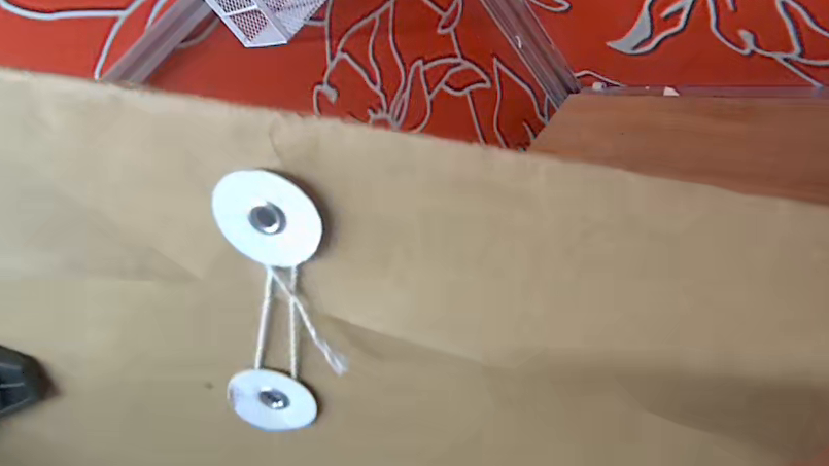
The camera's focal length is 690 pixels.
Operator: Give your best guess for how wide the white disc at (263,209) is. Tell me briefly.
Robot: A gripper closing on the white disc at (263,209) needs an opening of about 2.4 centimetres.
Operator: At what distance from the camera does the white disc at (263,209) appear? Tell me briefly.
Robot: The white disc at (263,209) appears at a camera distance of 14.2 centimetres.
